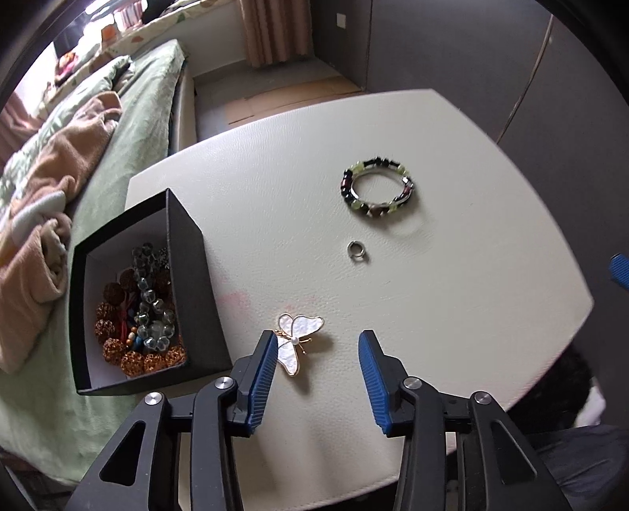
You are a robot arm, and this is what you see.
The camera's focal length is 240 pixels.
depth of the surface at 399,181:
8 in
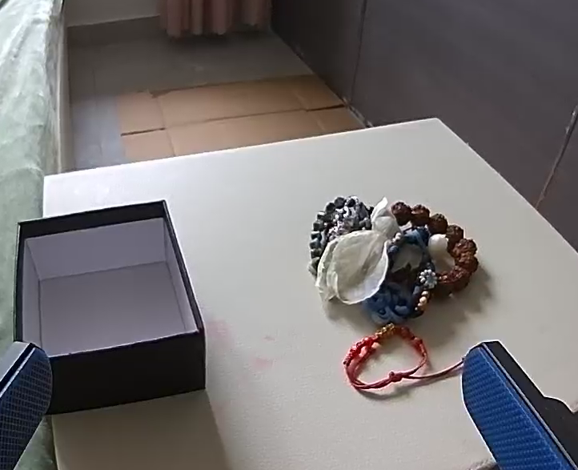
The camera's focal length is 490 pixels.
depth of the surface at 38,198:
16 in
